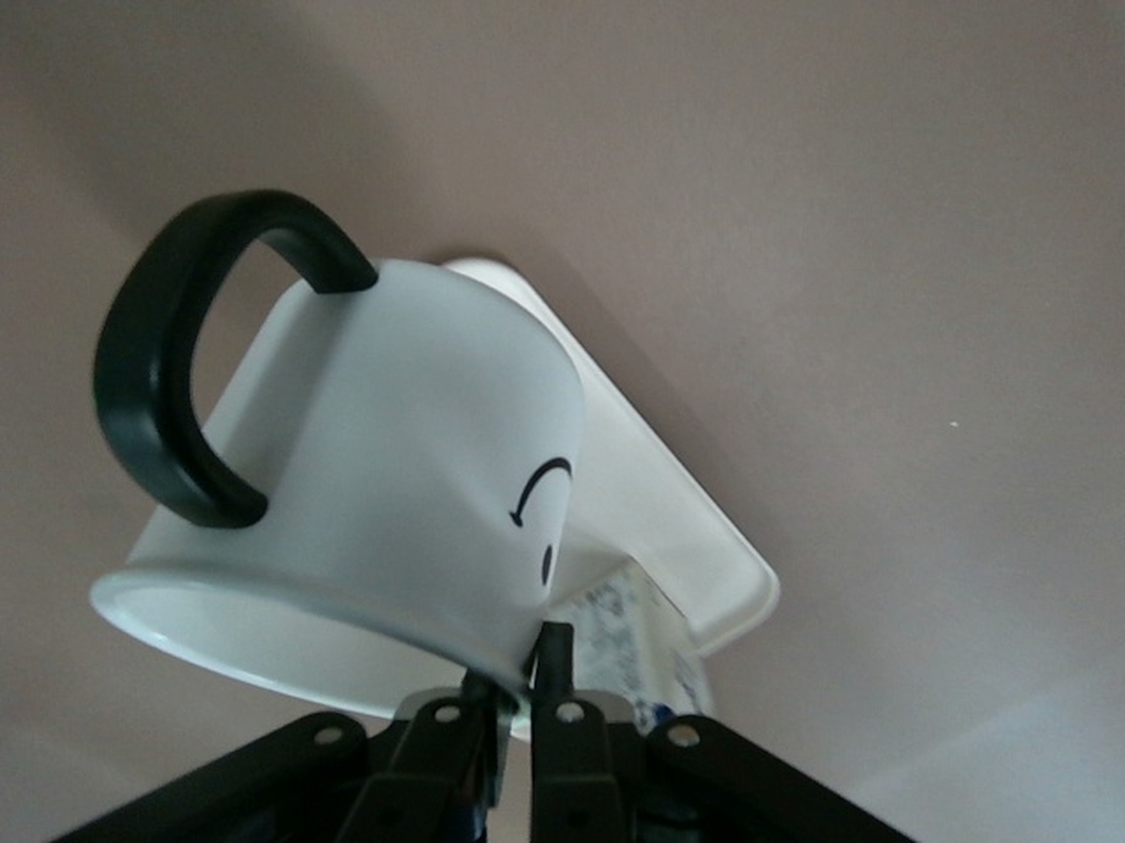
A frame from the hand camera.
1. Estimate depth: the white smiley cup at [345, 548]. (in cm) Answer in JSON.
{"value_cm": 12.1}
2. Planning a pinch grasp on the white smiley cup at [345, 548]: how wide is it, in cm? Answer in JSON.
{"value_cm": 9.3}
